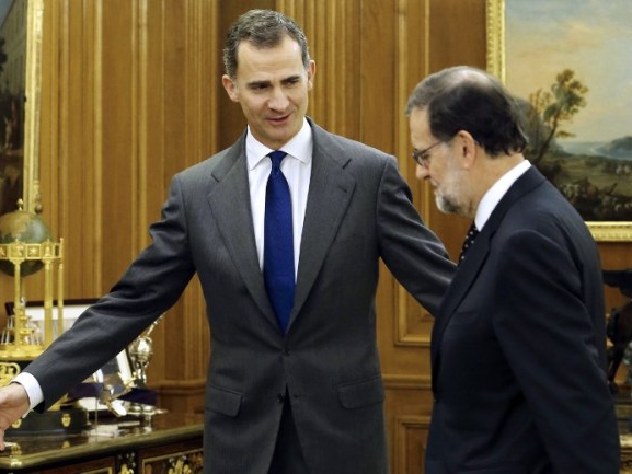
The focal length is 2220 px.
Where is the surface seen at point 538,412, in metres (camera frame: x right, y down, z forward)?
(0.43, 0.34, 4.25)

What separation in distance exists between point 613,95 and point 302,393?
5.23m

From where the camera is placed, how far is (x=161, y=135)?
36.4 ft

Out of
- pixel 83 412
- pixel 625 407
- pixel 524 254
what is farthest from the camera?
pixel 625 407

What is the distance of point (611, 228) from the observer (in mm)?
10834

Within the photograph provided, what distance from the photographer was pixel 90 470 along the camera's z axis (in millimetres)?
8003

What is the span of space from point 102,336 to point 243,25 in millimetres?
979

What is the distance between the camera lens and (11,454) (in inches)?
298

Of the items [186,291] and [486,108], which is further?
[186,291]

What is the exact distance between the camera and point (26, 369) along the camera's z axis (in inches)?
245

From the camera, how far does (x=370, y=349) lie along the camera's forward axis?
246 inches

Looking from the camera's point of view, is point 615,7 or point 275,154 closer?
point 275,154

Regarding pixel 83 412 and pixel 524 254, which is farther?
pixel 83 412

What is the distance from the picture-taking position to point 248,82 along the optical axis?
6.25 meters

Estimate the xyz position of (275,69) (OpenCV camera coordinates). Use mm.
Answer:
(-114, -470, 6225)

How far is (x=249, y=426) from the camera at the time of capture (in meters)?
6.11

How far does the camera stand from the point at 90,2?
1036 cm

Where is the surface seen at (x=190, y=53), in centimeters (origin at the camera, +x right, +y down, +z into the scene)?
(-64, -94, 1135)

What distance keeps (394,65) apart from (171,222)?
499 centimetres

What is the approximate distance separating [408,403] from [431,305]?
519 centimetres

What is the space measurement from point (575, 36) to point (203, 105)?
197 cm

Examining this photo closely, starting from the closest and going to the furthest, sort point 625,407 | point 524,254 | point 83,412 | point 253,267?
1. point 524,254
2. point 253,267
3. point 83,412
4. point 625,407

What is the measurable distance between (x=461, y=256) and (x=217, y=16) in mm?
7014
